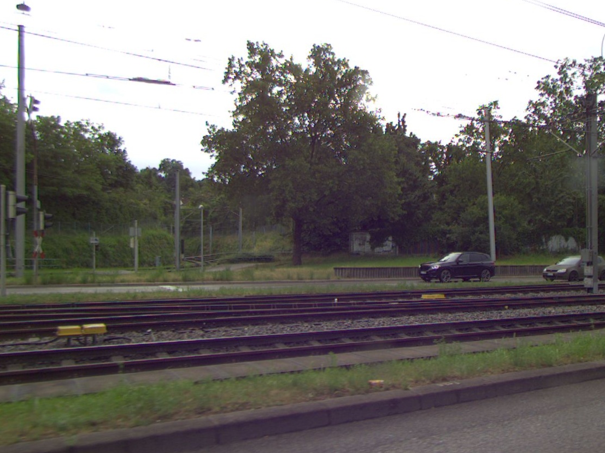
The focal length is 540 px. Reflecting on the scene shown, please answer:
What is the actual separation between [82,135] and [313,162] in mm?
36599

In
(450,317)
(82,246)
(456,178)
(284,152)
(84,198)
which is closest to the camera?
(450,317)

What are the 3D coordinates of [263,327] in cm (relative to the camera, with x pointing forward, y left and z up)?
(1076, 76, -194)

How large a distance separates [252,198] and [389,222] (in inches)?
490

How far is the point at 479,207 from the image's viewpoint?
1625 inches

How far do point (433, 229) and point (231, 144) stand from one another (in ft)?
58.6

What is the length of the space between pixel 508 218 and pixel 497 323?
31.9 metres

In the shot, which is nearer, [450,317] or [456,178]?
[450,317]

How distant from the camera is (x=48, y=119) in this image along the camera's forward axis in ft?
179

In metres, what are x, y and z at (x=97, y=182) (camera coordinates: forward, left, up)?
(60.54, 22.27, 4.63)

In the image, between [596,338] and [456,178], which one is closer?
[596,338]

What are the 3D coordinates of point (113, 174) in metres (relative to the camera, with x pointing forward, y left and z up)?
(69.77, 23.65, 6.29)

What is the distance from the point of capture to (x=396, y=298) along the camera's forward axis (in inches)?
641

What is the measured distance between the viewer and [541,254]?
135 feet

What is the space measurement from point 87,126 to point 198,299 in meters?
51.2

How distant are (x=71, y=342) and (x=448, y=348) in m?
6.12

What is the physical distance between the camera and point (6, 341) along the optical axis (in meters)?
9.02

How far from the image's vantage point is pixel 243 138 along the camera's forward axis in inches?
1663

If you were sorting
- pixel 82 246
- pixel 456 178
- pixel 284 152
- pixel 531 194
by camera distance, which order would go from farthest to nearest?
pixel 82 246
pixel 456 178
pixel 531 194
pixel 284 152

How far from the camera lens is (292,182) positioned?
35.3 meters

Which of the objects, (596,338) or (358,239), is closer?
(596,338)

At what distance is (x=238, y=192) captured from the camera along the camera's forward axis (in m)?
40.1

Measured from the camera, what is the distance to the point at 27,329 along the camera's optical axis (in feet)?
32.0
